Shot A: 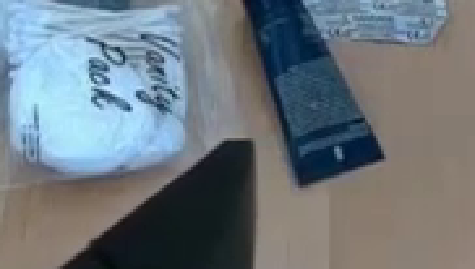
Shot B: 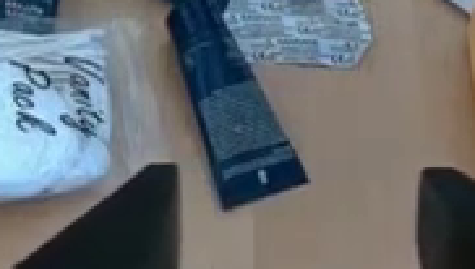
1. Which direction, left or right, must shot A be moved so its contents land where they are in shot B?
Left
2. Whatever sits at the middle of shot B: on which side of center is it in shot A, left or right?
Right
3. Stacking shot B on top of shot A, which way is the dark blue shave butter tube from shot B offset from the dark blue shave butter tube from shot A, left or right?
Left
